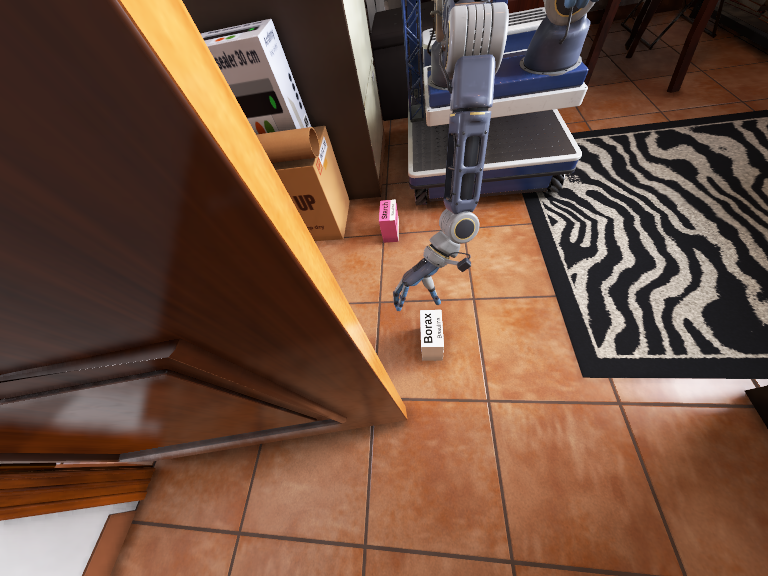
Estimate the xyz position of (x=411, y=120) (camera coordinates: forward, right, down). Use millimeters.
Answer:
(1193, 121, -736)

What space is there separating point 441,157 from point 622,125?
0.936 m

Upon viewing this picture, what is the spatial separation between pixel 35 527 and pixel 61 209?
898 mm

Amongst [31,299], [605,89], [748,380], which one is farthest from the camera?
[605,89]

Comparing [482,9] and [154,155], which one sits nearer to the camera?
[154,155]

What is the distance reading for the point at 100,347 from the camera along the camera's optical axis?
0.620 feet

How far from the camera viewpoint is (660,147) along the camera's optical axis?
3.711ft

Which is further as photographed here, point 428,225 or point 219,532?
point 428,225

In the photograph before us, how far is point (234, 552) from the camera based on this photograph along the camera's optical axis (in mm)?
652

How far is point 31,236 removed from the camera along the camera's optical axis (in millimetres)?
108

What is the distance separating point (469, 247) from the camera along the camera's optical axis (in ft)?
3.340

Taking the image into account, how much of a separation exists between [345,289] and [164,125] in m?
0.927

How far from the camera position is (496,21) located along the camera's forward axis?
438 millimetres

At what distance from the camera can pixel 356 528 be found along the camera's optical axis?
2.099 feet

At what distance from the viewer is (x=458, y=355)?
32.07 inches

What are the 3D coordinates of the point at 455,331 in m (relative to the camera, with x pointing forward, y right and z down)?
(0.855, 0.225, 0.137)

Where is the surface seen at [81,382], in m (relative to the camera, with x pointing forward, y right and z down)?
(0.236, -0.263, 0.082)

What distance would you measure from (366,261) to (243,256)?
93.0 centimetres

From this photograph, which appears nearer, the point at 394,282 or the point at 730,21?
the point at 394,282

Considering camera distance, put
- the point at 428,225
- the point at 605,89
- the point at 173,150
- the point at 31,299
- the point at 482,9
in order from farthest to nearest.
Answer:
the point at 605,89, the point at 428,225, the point at 482,9, the point at 31,299, the point at 173,150

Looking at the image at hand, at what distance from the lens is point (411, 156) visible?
1.070 m

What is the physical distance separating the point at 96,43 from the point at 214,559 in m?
0.978

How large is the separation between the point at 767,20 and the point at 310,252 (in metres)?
2.704
